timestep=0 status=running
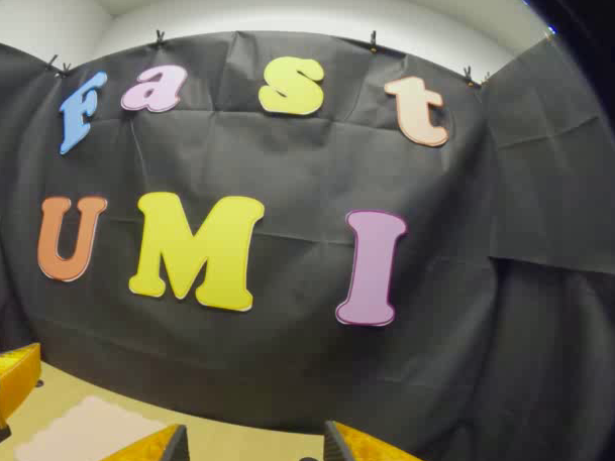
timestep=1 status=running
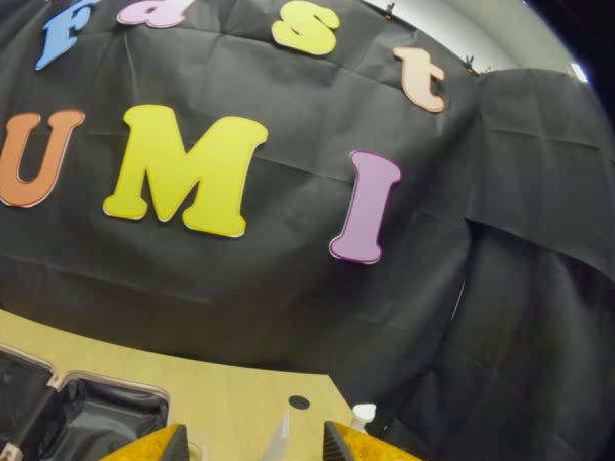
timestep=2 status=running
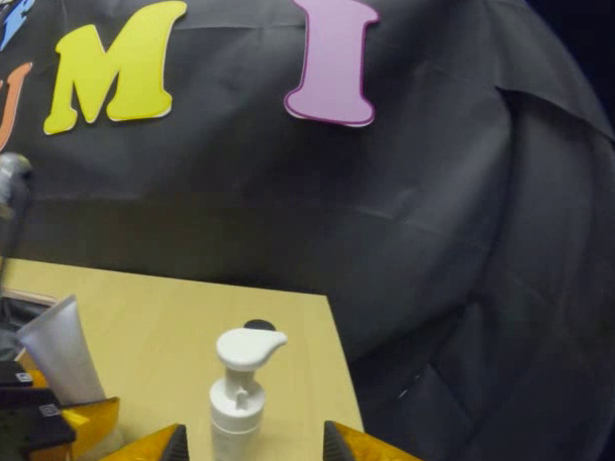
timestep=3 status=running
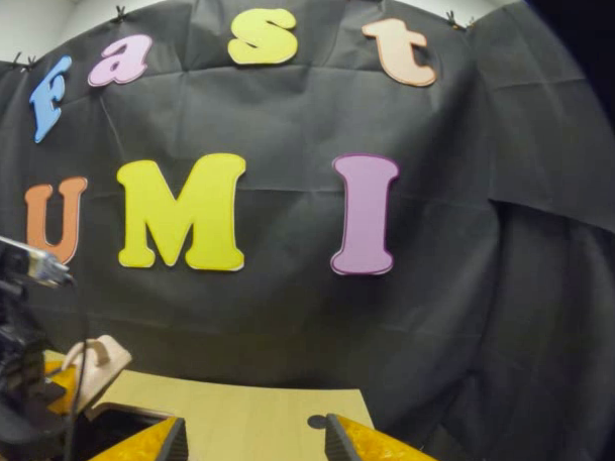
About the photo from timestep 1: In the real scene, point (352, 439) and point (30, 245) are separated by 90.4 cm, point to point.
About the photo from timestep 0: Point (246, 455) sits 55.3 cm from the camera.
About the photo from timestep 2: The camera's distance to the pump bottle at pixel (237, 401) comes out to 19.3 cm.
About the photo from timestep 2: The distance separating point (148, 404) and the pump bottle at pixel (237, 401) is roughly 20.6 cm.
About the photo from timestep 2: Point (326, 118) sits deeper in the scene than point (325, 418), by 20.4 cm.
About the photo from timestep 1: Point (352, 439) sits 10.8 cm from the camera.
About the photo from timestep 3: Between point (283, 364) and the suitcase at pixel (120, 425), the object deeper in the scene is point (283, 364).
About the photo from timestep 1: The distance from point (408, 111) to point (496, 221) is 45.7 cm.
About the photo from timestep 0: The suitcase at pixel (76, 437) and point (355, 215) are 95.8 cm apart.
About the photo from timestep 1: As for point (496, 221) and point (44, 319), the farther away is point (496, 221).
